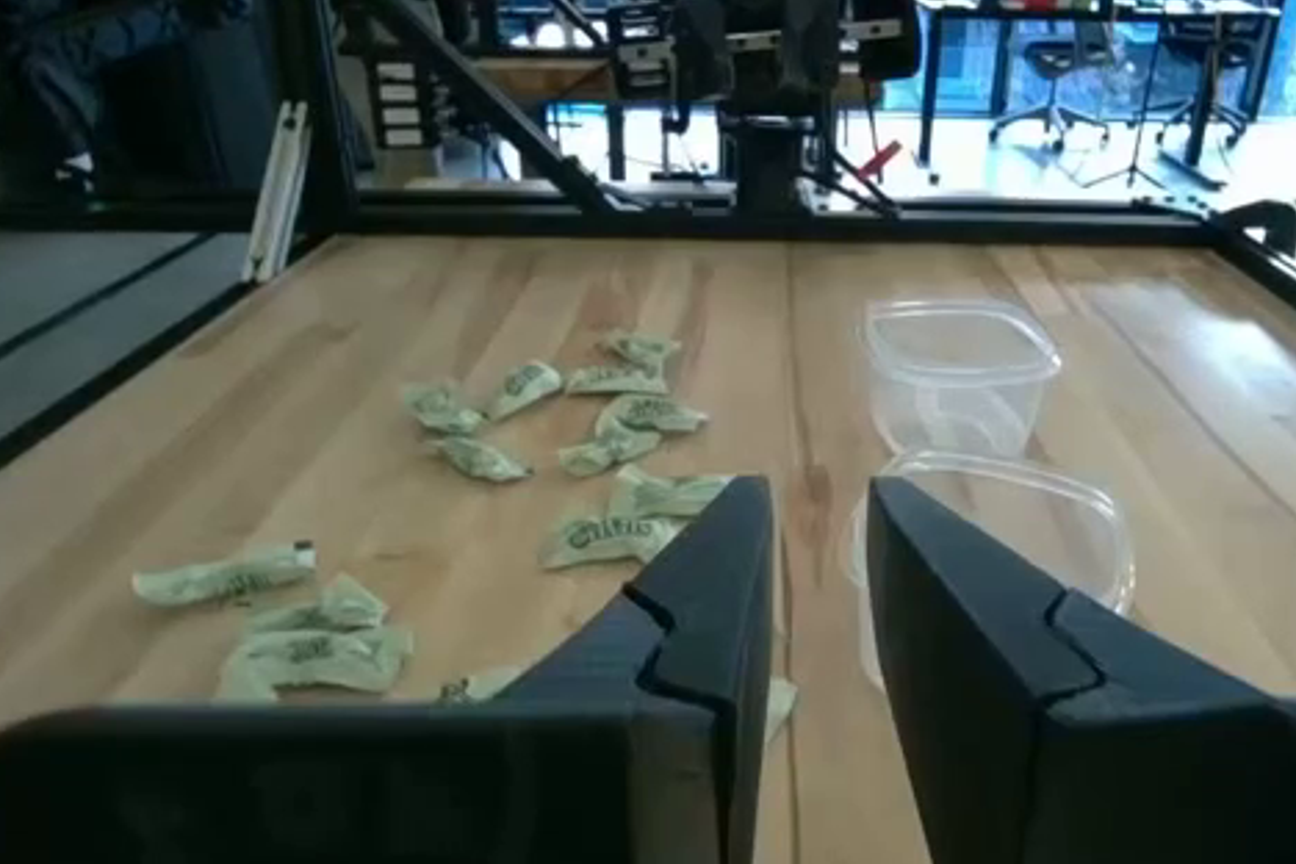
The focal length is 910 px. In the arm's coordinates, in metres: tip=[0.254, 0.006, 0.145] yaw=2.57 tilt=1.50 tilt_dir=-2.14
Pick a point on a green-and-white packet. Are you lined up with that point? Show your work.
Green-and-white packet: at (270, 569)
Where the gripper would land if lowered vertically: below the image
Gap right in the image ≈ -0.198 m
Gap up in the image ≈ 0.186 m
Image right, in the arm's axes = (cos(yaw), sin(yaw)) = (cos(2.57), sin(2.57)) = (-0.841, 0.541)
Image up, in the arm's axes = (-sin(yaw), cos(yaw)) = (-0.541, -0.841)
Move = gap right × image right + gap up × image up = -0.198 × (-0.841, 0.541) + 0.186 × (-0.541, -0.841) = (0.066, -0.264) m
Goal = tip + move = (0.254, 0.006) + (0.066, -0.264) = (0.320, -0.258) m
Length of the move = √(0.066² + (-0.264)²) = 0.272 m
Lined up (within 0.02 m)? 0.272 ≥ 0.02, so no
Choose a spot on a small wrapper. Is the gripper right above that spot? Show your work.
Small wrapper: at (477, 461)
Where the gripper would land if lowered vertically: below the image
Gap right in the image ≈ -0.143 m
Gap up in the image ≈ 0.272 m
Image right, in the arm's axes = (cos(yaw), sin(yaw)) = (cos(2.57), sin(2.57)) = (-0.841, 0.541)
Image up, in the arm's axes = (-sin(yaw), cos(yaw)) = (-0.541, -0.841)
Move = gap right × image right + gap up × image up = -0.143 × (-0.841, 0.541) + 0.272 × (-0.541, -0.841) = (-0.027, -0.306) m
Goal = tip + move = (0.254, 0.006) + (-0.027, -0.306) = (0.227, -0.300) m
Length of the move = √((-0.027)² + (-0.306)²) = 0.307 m
Lined up (within 0.02 m)? 0.307 ≥ 0.02, so no
